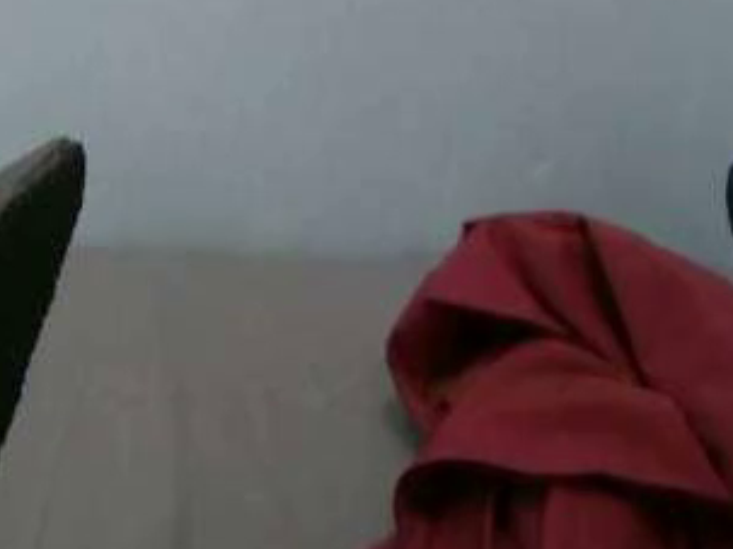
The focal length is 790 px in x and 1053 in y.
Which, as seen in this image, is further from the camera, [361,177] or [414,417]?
[361,177]

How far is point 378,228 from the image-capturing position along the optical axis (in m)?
0.769

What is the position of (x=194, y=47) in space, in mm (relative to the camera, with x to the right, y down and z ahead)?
(-154, -153, 685)

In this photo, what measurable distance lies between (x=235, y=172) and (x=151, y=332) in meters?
0.201

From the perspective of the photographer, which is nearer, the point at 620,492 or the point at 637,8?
the point at 620,492

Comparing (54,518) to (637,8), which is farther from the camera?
(637,8)

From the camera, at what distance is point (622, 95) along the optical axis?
751 mm

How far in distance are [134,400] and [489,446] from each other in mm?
226

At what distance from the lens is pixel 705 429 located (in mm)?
435

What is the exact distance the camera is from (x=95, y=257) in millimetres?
652

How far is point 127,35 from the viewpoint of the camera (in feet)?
2.208

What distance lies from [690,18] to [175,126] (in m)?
0.488

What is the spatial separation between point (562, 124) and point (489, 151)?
7.2 centimetres

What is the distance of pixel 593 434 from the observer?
42.9cm

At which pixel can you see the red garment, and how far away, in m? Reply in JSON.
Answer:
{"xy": [605, 482], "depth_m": 0.413}

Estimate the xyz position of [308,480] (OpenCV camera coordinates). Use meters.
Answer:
(-0.036, 0.093, 0.485)

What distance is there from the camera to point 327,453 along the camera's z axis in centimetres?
49.8

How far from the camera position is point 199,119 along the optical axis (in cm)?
70.9
